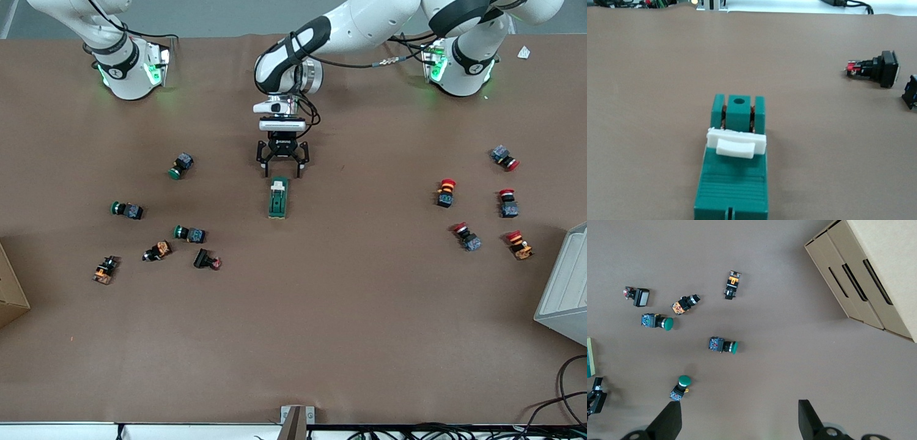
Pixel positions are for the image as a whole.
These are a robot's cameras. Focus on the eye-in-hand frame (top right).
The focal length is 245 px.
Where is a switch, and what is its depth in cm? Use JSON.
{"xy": [733, 182], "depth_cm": 15.2}
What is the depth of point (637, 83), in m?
0.316
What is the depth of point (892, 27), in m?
0.548
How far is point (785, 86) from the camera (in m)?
0.317
